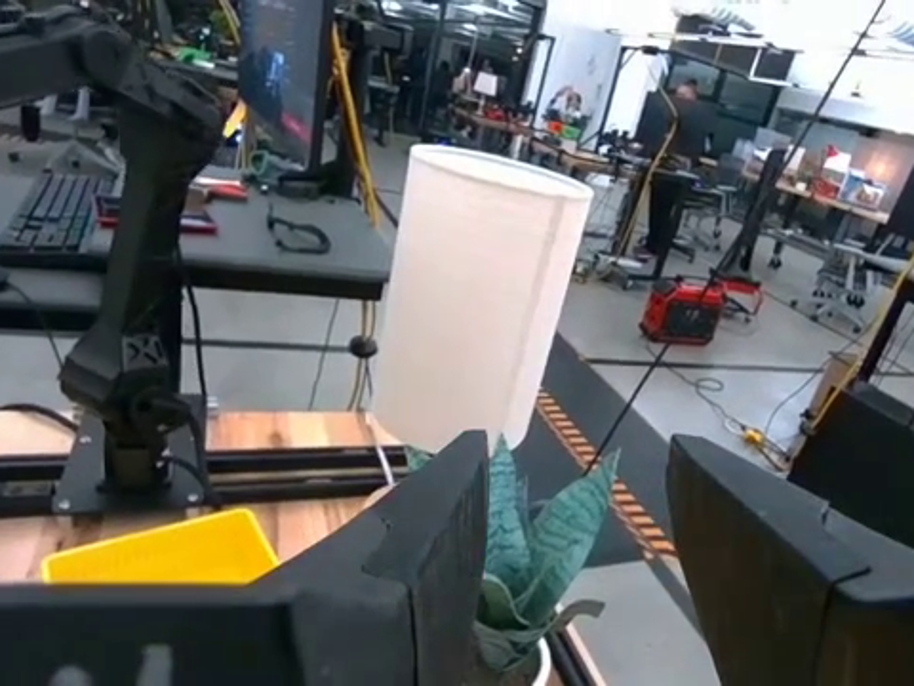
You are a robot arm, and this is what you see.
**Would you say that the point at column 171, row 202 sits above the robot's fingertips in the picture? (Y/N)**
Y.

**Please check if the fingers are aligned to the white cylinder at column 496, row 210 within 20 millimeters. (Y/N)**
N

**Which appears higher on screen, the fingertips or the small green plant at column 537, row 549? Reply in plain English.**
The fingertips are higher in the photo.

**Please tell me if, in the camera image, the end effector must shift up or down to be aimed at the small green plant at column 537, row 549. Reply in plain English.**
Move down in the image.

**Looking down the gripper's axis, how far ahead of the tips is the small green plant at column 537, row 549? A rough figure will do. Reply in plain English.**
291 millimeters more.

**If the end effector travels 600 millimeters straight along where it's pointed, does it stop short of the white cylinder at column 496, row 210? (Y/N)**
N

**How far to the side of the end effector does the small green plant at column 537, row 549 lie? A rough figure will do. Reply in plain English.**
Maybe 2 millimeters to the left.

